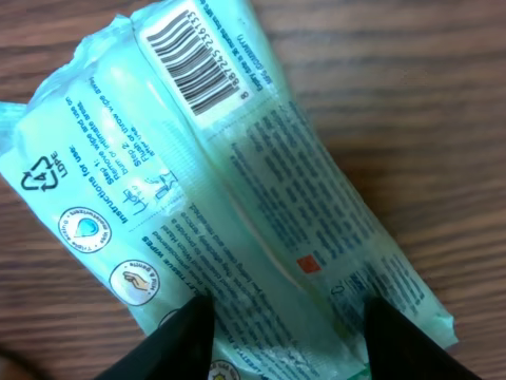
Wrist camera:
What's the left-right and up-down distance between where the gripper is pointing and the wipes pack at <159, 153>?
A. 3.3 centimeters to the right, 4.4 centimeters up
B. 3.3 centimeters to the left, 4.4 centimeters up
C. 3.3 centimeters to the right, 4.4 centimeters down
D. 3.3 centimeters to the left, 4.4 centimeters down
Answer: B. 3.3 centimeters to the left, 4.4 centimeters up
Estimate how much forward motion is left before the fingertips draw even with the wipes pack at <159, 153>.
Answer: 0.9 centimeters
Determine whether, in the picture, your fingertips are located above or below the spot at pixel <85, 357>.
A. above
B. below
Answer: A. above
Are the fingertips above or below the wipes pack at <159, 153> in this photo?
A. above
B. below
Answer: B. below
